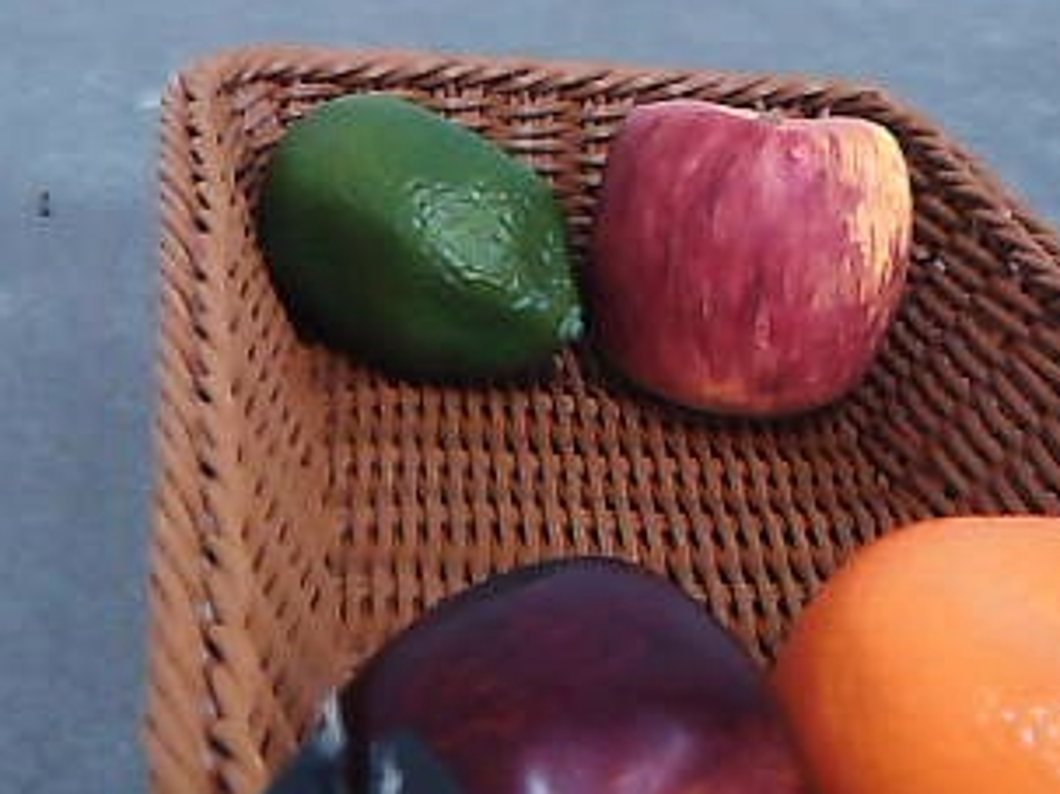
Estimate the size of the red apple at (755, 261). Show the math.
Actual size ~ 6.8 cm
Opposite edges: (592, 245), (905, 276)
Apparent size = sqrt((905 - 592)**2 + (276 - 245)**2) = 315 px
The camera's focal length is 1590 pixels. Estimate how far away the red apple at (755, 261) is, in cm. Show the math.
Distance from the camera = focal length * actual size / apparent size = 1590 * 6.8 / 315 = 34.3 cm
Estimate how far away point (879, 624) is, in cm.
23.3
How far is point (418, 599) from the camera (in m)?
0.312
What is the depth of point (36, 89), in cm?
52.9
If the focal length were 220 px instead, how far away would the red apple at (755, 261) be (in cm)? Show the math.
Distance from the camera = focal length * actual size / apparent size = 220 * 6.8 / 315 = 4.7 cm
